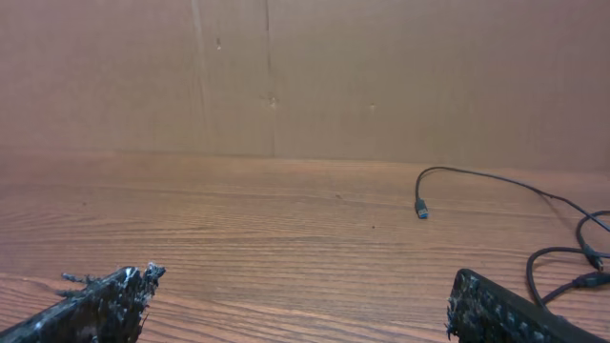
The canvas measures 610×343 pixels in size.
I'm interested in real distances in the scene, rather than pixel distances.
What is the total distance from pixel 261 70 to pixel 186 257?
372 mm

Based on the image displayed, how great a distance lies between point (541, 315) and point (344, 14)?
55.1 cm

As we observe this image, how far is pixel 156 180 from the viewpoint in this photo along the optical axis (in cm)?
57.7

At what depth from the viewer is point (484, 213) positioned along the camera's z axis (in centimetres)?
44.3

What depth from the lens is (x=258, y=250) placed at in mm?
390

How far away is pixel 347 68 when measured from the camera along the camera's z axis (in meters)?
0.56

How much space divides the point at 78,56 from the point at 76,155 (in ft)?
0.72

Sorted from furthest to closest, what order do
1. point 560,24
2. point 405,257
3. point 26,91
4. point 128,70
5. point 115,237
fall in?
point 26,91 → point 128,70 → point 560,24 → point 115,237 → point 405,257

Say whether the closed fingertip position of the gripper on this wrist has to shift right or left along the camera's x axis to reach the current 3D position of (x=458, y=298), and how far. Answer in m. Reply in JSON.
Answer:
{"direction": "right", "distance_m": 0.047}

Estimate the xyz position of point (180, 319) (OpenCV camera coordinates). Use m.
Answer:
(-0.119, 0.146, 0.300)

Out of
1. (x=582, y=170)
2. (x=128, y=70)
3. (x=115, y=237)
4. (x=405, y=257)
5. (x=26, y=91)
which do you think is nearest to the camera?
(x=405, y=257)

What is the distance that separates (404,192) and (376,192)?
0.05 metres

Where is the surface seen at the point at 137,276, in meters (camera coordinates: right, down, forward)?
(-0.048, 0.031, 0.090)

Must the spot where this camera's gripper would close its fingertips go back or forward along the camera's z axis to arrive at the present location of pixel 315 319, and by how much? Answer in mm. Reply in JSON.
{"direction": "forward", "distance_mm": 200}

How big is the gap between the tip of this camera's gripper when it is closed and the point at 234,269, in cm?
28.8

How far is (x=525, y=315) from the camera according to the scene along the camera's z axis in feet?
0.22

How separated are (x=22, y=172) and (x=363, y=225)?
27.31 inches

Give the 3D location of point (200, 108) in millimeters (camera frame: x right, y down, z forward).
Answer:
(-213, -129, 645)

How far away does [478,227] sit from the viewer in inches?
16.37

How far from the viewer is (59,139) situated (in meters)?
0.74

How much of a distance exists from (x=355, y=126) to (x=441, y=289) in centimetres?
35.3

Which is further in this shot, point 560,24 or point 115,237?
point 560,24

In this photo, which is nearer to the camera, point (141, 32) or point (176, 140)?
point (141, 32)

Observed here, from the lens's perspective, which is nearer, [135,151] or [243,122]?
[243,122]

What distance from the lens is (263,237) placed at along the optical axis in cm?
41.2

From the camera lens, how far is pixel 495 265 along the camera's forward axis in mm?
351

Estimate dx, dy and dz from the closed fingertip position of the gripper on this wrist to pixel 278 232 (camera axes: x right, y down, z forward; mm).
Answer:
(-32, 51, 324)
